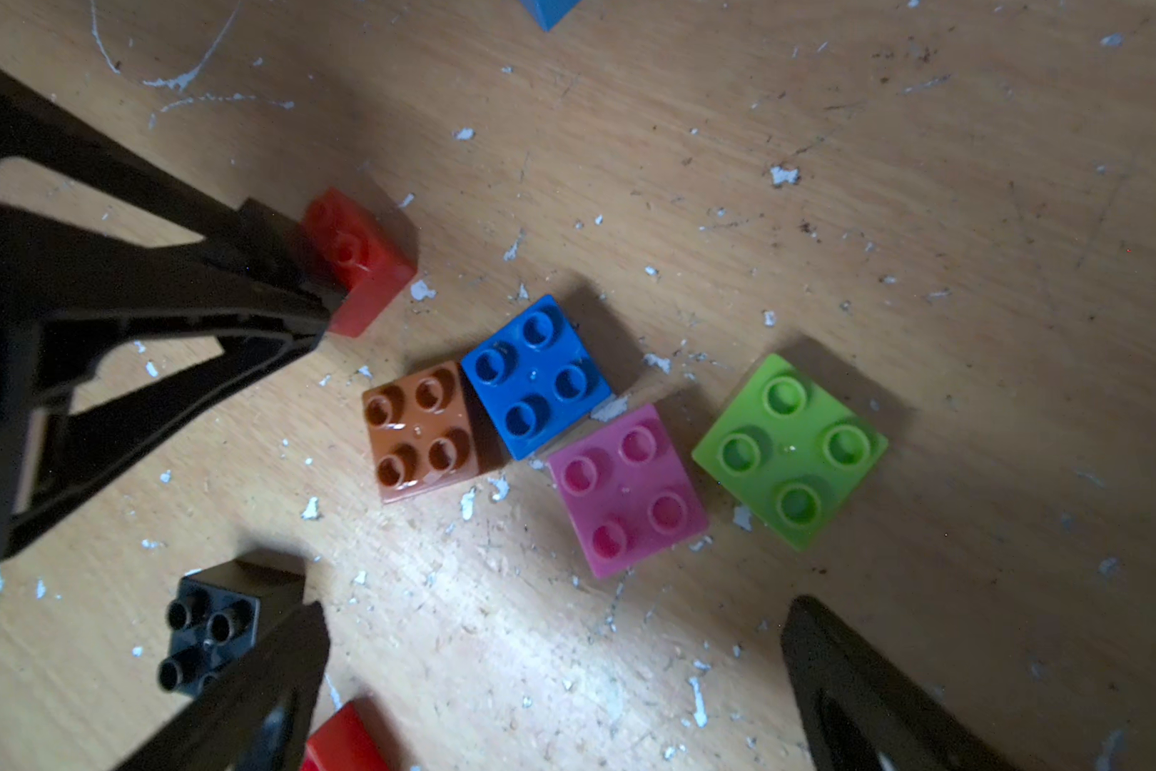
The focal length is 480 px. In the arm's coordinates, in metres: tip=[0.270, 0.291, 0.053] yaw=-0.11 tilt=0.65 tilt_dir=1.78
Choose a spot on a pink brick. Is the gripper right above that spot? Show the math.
Pink brick: at (628, 488)
Spot straight below the gripper: (582, 565)
Gap right in the image ≈ 0.016 m
Gap up in the image ≈ 0.023 m
Image right, in the arm's axes = (cos(yaw), sin(yaw)) = (cos(-0.11), sin(-0.11)) = (0.994, -0.110)
Image up, in the arm's axes = (-sin(yaw), cos(yaw)) = (0.110, 0.994)
Move = gap right × image right + gap up × image up = 0.016 × (0.994, -0.110) + 0.023 × (0.110, 0.994) = (0.018, 0.021) m
Goal = tip + move = (0.270, 0.291) + (0.018, 0.021) = (0.288, 0.312) m
Length of the move = √(0.018² + 0.021²) = 0.028 m
Lined up (within 0.02 m)? 0.028 ≥ 0.02, so no
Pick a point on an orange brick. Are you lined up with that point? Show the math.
Orange brick: at (419, 435)
Spot straight below the gripper: (582, 565)
Gap right in the image ≈ -0.042 m
Gap up in the image ≈ 0.035 m
Image right, in the arm's axes = (cos(yaw), sin(yaw)) = (cos(-0.11), sin(-0.11)) = (0.994, -0.110)
Image up, in the arm's axes = (-sin(yaw), cos(yaw)) = (0.110, 0.994)
Move = gap right × image right + gap up × image up = -0.042 × (0.994, -0.110) + 0.035 × (0.110, 0.994) = (-0.038, 0.039) m
Goal = tip + move = (0.270, 0.291) + (-0.038, 0.039) = (0.232, 0.330) m
Length of the move = √((-0.038)² + 0.039²) = 0.054 m
Lined up (within 0.02 m)? 0.054 ≥ 0.02, so no
